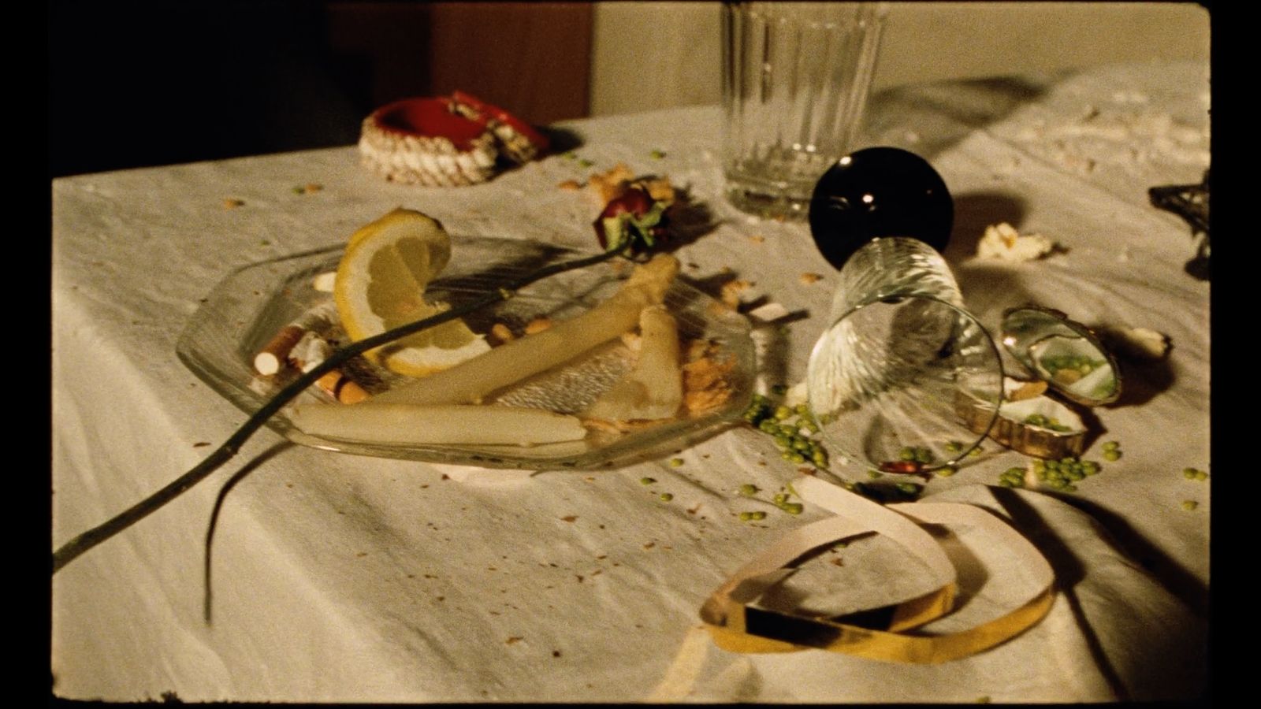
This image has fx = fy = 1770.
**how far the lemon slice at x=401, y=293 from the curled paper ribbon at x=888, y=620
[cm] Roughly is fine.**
around 26 centimeters

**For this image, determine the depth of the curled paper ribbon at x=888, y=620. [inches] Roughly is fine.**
around 23 inches

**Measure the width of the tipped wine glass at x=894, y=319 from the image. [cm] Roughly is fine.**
around 6 centimeters

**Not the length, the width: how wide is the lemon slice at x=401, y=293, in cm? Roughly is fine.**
around 7 centimeters

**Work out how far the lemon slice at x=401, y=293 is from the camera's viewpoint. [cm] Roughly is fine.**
around 74 centimeters

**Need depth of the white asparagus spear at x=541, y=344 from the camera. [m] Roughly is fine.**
around 0.72 meters

